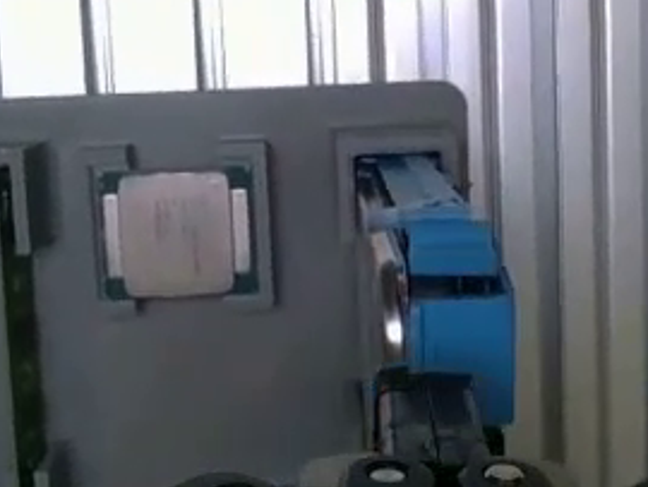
Query: Can you tell how far the surface at column 231, row 260 is from the camera?
[a] 0.59 metres [b] 0.33 metres
Result: b
Query: Camera-to-surface at column 289, row 10 range?
[a] 0.69 metres [b] 0.33 metres [c] 0.16 metres
Result: b
Query: Measure the straight-line distance from the surface at column 327, row 274 to the surface at column 526, row 413.
[a] 0.09 metres [b] 0.05 metres
Result: a
Query: How far is the surface at column 570, row 44 from where the picture was taken?
[a] 3.50 metres [b] 1.60 metres [c] 0.33 metres [d] 0.73 metres
Result: c
Query: Camera distance of the surface at column 260, row 233?
[a] 0.71 metres [b] 0.33 metres
Result: b
Query: Depth to the surface at column 526, row 413, please.
[a] 0.36 metres [b] 1.34 metres [c] 0.18 metres [d] 0.69 metres
Result: a
